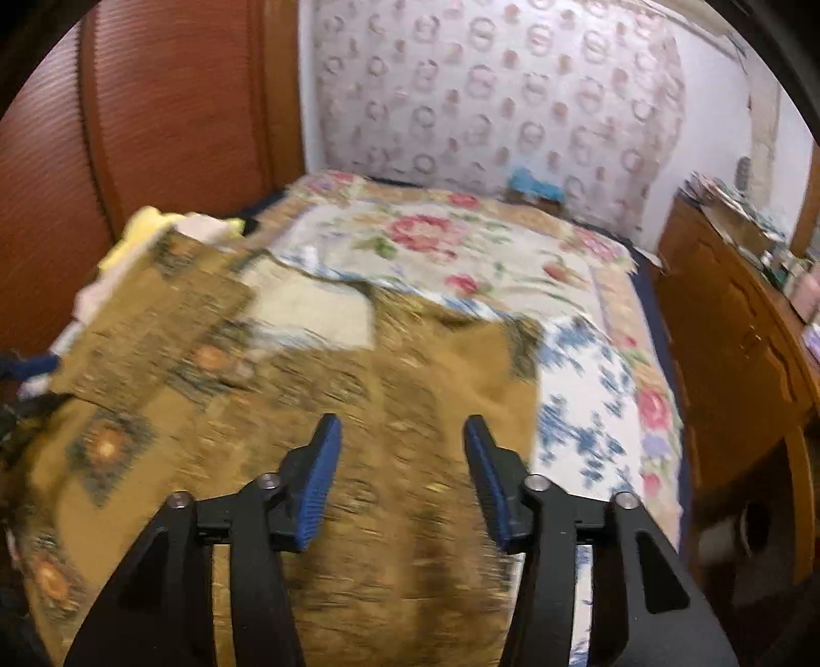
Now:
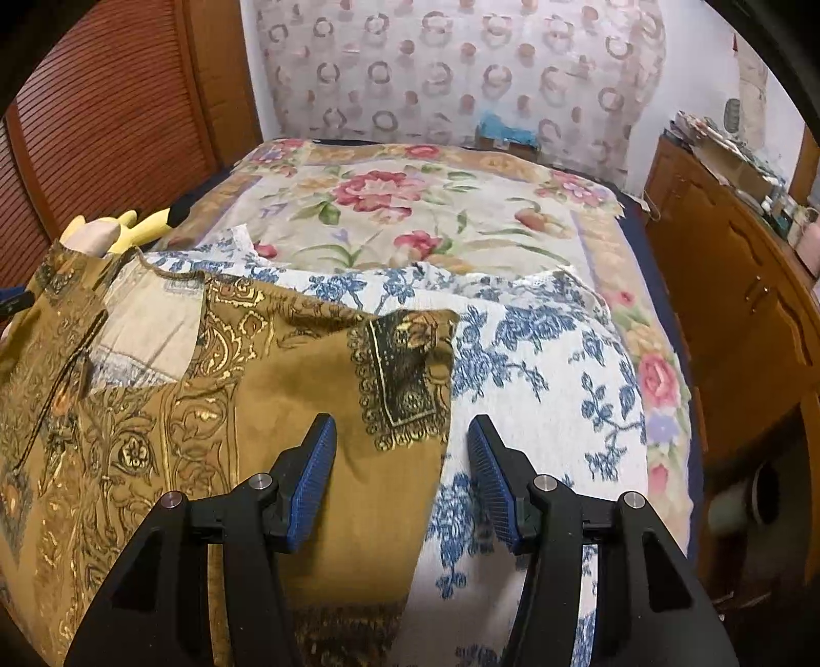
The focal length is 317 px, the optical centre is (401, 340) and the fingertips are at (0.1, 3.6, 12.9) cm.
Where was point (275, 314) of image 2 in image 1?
[430, 316]
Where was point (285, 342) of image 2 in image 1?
[442, 333]
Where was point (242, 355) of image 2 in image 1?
[410, 337]
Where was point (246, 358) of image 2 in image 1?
[415, 339]
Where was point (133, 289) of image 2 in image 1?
[276, 281]
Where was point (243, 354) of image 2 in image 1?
[411, 336]
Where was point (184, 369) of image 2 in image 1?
[371, 342]
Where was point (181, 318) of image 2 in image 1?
[345, 309]
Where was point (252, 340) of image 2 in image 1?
[414, 329]
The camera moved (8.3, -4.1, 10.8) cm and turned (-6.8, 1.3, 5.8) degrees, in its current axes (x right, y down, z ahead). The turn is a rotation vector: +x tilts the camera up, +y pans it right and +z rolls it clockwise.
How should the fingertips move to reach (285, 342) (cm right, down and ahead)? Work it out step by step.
Same point in image 1: (442, 333)
Lens distortion: small
Without the rotation = (442, 333) rotated by (6.8, -1.3, -5.8) degrees = (432, 291)
Parallax in x = 432 - 285 = 147 px
Pixels from centre = 432 - 401 = 31 px
Depth = (focal length × move right - pixels from centre × move ahead) / parallax = (317 × 8.3 - 31 × 10.8) / 147 = (2631.1 - 334.8) / 147 = 2296.3 / 147 = 15.6 cm
Right of the camera ≈ -6.0 cm
Down from the camera ≈ 0.1 cm
From the fingertips = (right, down, depth) - fingertips = (-6.0, 0.1, 15.6) - (0.1, 3.6, 12.9) = (-6.1, -3.5, 2.7) cm
Between the fingers? no
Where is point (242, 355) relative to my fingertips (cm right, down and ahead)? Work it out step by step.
Same point in image 1: (410, 337)
Lens distortion: too large to triangulate
Depth by eye ≈ 14.2 cm
Right of the camera ≈ -7.9 cm
Down from the camera ≈ 0.7 cm
From the fingertips = (right, down, depth) - fingertips = (-7.9, 0.7, 14.2) - (0.1, 3.6, 12.9) = (-8.0, -2.9, 1.3) cm
Between the fingers? no
